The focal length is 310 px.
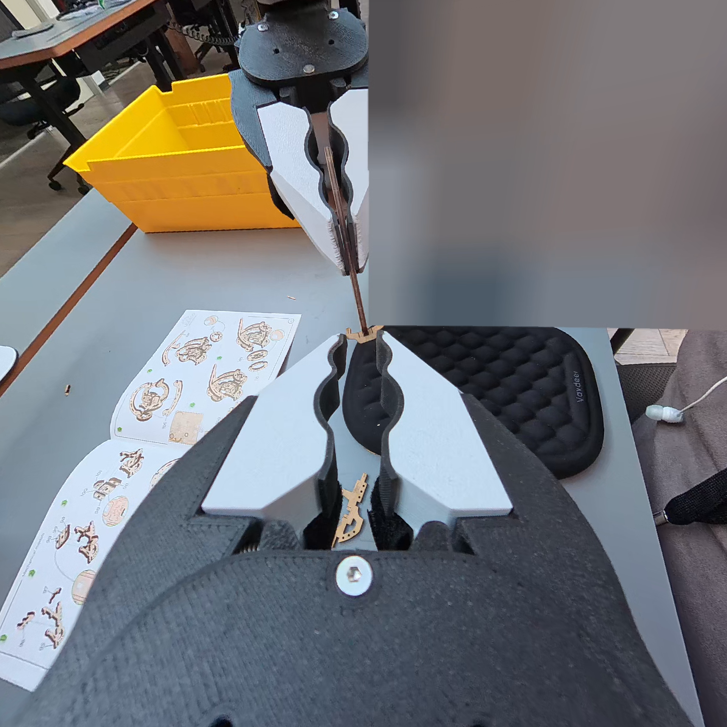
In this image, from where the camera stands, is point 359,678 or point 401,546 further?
point 401,546

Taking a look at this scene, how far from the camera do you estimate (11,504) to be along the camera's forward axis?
0.26 m

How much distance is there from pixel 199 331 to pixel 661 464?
16.71 inches

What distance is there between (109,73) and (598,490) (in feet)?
21.09

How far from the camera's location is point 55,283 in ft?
1.35

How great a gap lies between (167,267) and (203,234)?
68mm

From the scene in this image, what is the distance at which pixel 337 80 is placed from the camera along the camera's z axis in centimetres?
16.6

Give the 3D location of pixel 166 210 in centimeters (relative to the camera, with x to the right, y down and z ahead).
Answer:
(-25.4, -19.7, 39.4)

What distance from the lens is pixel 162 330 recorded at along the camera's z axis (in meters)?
0.33

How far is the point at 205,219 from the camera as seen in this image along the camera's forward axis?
0.40 metres

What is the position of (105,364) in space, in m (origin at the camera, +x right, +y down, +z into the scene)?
(-0.272, 0.001, 0.322)

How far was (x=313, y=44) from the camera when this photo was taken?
0.549ft

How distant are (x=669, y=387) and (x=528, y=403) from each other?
0.16m

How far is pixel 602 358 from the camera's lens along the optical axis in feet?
0.78

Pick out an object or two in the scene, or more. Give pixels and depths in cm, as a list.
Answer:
- grey table [197,275]: 37.3 cm

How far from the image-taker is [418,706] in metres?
0.04

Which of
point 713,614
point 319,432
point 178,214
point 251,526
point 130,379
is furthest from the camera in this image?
point 178,214

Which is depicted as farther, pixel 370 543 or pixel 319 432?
pixel 370 543
